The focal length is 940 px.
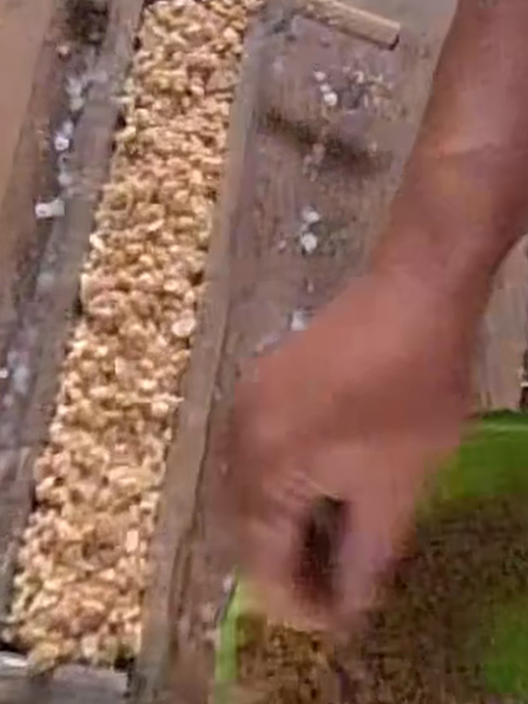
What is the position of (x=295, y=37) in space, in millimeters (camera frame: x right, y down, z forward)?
(20, -203, 587)

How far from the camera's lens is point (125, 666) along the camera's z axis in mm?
470

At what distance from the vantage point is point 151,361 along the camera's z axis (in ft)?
1.64

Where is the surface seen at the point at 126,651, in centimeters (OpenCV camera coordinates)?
(-6.5, 14.0, 46.9)

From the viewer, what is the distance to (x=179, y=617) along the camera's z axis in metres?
0.51

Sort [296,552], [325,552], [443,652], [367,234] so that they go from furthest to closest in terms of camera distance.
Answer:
[367,234] → [443,652] → [325,552] → [296,552]

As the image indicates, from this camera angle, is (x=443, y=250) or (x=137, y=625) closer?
(x=443, y=250)

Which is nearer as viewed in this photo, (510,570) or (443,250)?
(443,250)

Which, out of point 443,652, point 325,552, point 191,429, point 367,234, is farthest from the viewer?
point 367,234

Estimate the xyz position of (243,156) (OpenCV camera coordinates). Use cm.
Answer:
(-1.2, -11.3, 53.4)

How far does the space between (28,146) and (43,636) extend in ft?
0.94

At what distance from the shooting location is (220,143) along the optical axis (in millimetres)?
534

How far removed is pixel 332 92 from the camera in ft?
1.91

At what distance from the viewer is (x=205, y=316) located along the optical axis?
50.6 centimetres

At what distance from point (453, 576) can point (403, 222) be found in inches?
7.73

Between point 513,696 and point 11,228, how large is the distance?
37.5 cm

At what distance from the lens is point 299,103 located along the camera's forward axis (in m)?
0.58

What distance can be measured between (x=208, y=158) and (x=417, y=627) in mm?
271

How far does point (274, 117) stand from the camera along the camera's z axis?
0.58 metres

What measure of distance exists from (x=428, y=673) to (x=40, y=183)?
0.35 meters

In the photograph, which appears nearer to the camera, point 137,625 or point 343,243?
point 137,625

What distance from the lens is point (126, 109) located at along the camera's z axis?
54.0cm

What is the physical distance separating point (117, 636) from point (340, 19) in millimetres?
360
